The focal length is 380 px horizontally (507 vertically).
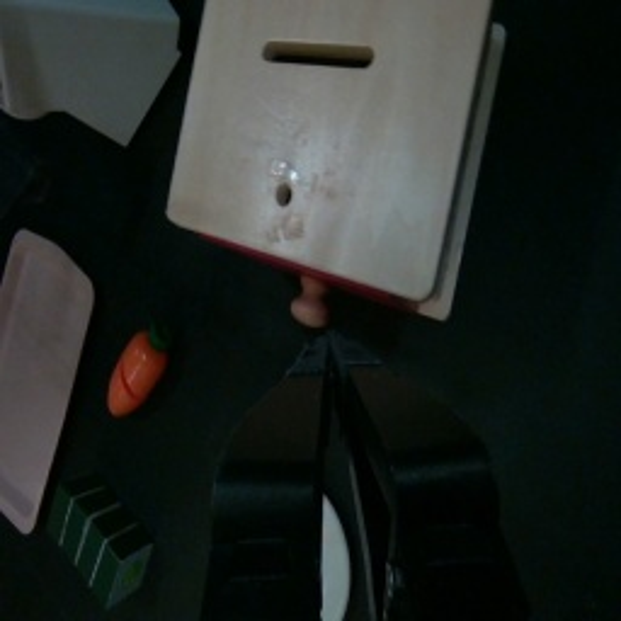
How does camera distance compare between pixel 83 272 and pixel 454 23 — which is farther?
pixel 83 272

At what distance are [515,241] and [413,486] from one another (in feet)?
0.712

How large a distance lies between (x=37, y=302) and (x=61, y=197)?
0.097 metres

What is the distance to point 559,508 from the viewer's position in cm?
22.4

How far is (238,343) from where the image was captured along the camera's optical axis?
0.330 metres

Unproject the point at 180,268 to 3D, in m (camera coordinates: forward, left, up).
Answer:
(0.366, 0.127, 0.029)

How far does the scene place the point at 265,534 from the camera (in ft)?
0.229

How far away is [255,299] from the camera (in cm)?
32.7

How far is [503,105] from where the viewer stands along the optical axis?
0.840 ft

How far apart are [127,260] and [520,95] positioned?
37.0cm

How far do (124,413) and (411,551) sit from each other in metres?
0.351

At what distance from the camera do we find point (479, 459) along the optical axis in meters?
0.072

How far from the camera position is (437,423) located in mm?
82

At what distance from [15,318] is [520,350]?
540 mm

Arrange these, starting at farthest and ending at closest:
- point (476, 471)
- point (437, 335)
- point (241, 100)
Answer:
point (437, 335) > point (241, 100) > point (476, 471)

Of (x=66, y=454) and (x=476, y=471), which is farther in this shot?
(x=66, y=454)

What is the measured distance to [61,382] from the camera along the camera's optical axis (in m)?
0.415

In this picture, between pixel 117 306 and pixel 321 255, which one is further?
pixel 117 306

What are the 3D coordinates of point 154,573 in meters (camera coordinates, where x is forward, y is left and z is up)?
(0.347, 0.146, -0.183)

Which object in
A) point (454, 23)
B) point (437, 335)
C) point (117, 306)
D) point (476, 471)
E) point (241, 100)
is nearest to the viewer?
point (476, 471)

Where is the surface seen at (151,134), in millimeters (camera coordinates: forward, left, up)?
(400, 170, 138)

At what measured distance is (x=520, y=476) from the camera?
0.768ft

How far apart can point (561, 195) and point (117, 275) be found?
1.309 feet
